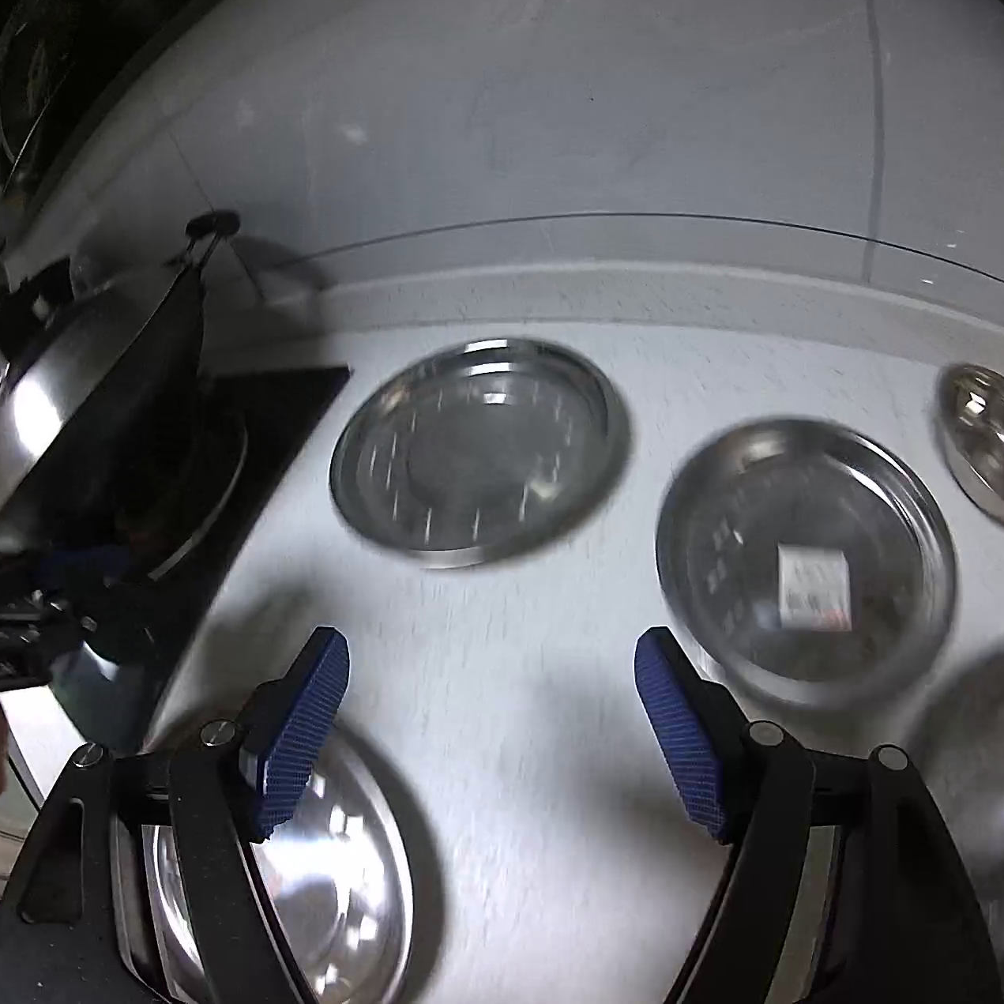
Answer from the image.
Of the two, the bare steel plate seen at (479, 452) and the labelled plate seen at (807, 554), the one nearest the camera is the labelled plate.
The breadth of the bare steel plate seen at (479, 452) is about 18.9 centimeters.
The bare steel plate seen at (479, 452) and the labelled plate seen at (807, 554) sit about 20.6 centimeters from each other.
